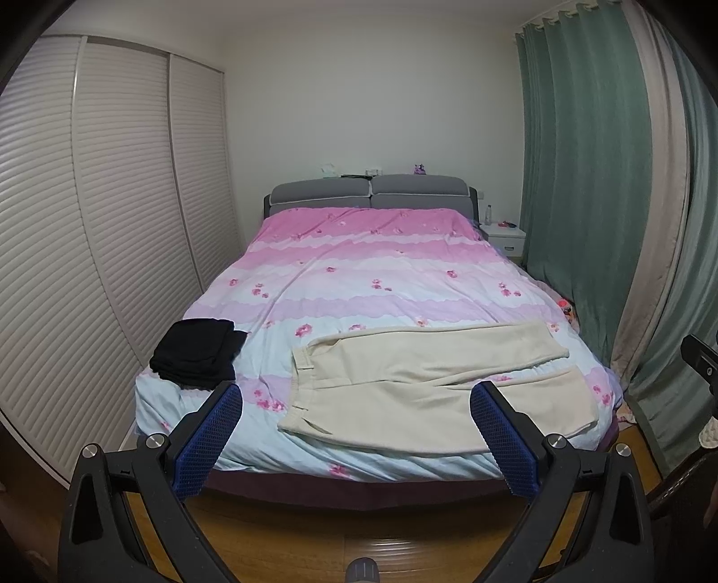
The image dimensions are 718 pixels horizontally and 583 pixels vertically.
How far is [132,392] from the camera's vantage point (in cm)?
111.9

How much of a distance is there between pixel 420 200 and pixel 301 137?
125.7 cm

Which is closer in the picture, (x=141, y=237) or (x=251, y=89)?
(x=141, y=237)

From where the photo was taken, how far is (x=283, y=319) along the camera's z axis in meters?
1.025

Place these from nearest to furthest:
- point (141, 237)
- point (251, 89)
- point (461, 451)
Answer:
1. point (461, 451)
2. point (141, 237)
3. point (251, 89)

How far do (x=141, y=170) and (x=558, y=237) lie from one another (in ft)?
9.860

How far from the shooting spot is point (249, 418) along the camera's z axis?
0.662 m

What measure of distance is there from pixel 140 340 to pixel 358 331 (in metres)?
1.342

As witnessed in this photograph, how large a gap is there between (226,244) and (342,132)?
4.994 feet

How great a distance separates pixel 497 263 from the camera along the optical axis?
1.275 meters

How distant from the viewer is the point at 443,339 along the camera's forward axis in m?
0.882

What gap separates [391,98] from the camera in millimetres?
1964

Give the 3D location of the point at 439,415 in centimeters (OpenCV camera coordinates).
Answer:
(21.6, 28.8, 64.6)

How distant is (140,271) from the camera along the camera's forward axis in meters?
1.277

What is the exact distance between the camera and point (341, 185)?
2.217 m

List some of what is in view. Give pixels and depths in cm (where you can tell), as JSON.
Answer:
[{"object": "wooden floor", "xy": [340, 533], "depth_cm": 77.5}, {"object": "grey headboard", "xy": [369, 192], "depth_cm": 221.1}, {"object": "white nightstand", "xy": [502, 237], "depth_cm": 224.8}, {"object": "louvred wardrobe", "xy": [90, 233]}, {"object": "cream pants", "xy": [430, 381], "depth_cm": 74.0}, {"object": "bed", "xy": [359, 278], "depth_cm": 122.8}]

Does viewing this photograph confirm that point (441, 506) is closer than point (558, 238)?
Yes

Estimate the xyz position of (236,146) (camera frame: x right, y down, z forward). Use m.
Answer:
(-1.190, -1.573, 2.226)
